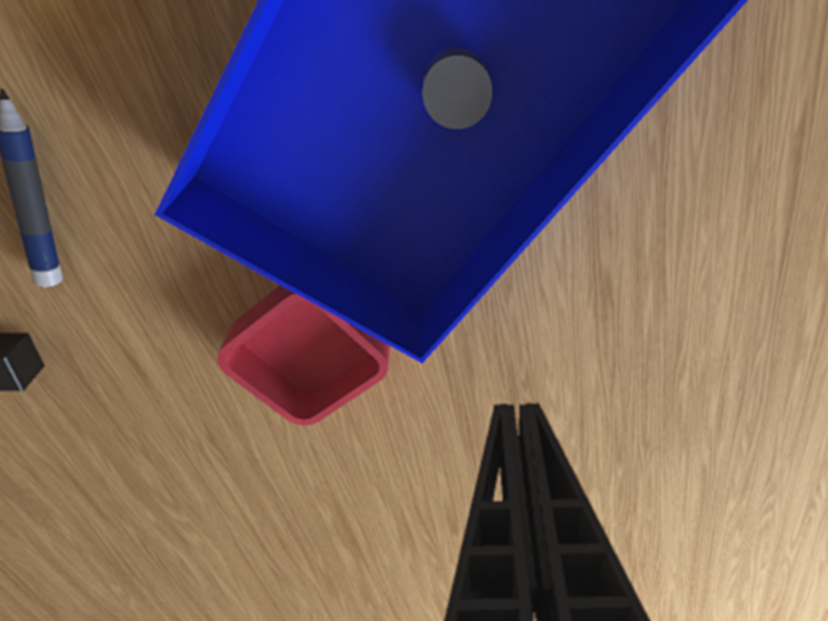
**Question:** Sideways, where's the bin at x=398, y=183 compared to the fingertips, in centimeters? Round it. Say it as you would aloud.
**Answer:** Five centimetres left

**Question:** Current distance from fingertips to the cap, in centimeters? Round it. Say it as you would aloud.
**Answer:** Twenty-nine centimetres

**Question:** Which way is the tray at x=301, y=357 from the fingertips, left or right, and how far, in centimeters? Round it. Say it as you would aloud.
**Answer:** Fourteen centimetres left

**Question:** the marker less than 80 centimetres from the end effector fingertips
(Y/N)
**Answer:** Y

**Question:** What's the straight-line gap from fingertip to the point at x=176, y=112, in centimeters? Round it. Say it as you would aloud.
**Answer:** Thirty-six centimetres

